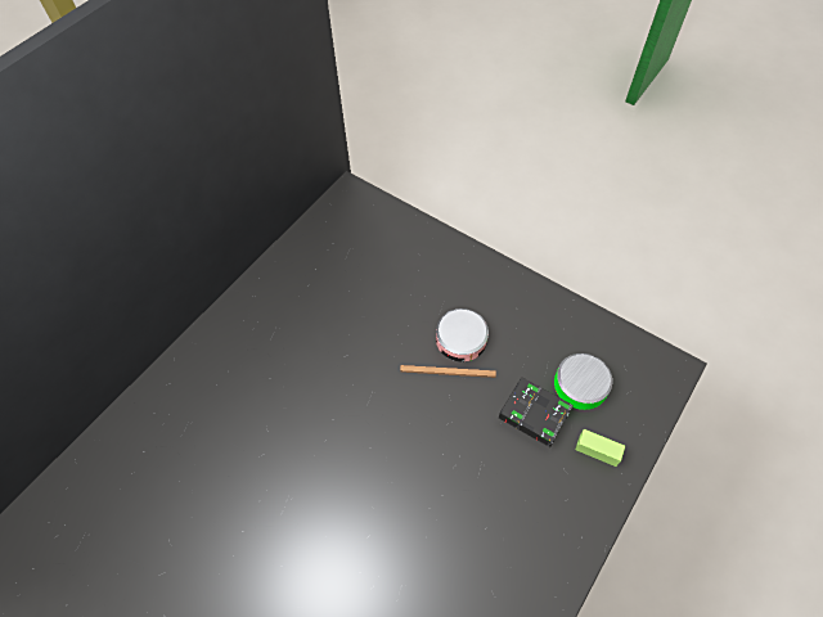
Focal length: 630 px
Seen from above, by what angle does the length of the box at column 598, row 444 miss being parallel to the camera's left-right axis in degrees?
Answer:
25
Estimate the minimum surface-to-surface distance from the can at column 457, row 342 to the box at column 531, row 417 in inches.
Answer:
3.0
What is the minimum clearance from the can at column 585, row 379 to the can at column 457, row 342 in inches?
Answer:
4.7
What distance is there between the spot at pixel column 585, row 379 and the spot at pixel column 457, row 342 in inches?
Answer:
8.1
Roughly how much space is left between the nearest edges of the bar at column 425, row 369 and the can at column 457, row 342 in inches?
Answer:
0.5
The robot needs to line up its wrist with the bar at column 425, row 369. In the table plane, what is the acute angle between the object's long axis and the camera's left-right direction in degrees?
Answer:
4
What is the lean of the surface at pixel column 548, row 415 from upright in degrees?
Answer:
90
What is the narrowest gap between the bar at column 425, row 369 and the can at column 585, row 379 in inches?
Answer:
3.7
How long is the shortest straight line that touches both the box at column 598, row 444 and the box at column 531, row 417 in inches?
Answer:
1.2
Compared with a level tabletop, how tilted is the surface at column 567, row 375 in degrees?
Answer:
1
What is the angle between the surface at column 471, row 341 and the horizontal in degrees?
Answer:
1
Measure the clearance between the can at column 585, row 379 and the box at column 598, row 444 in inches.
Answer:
1.6
